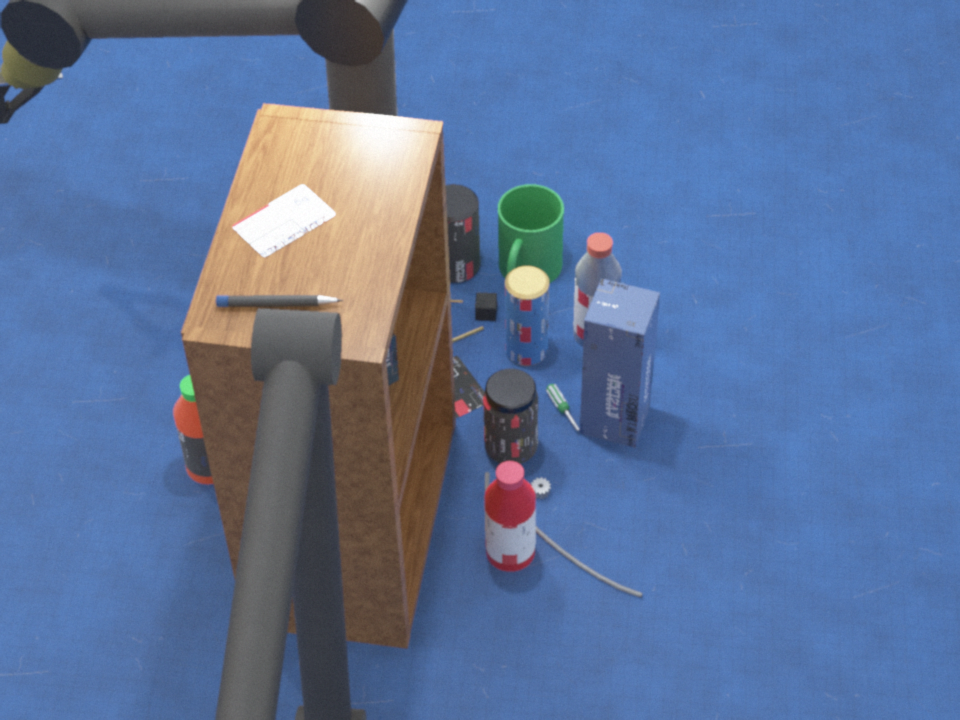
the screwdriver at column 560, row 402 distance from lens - 2.26 m
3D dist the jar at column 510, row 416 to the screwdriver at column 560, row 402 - 0.13 m
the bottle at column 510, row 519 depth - 2.04 m
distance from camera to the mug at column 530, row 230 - 2.32 m
